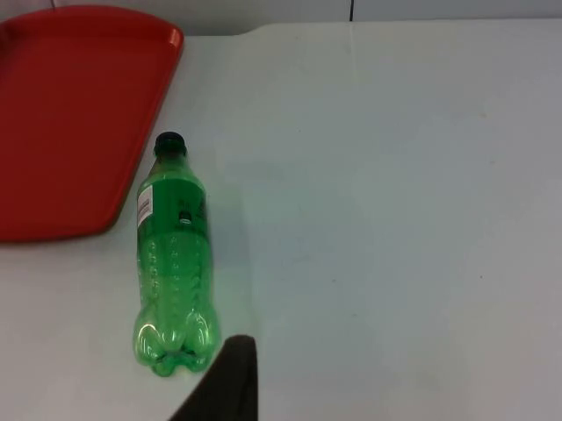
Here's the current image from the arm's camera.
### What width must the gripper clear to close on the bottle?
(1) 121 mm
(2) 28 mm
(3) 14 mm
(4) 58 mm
(4) 58 mm

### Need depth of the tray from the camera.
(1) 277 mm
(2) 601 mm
(2) 601 mm

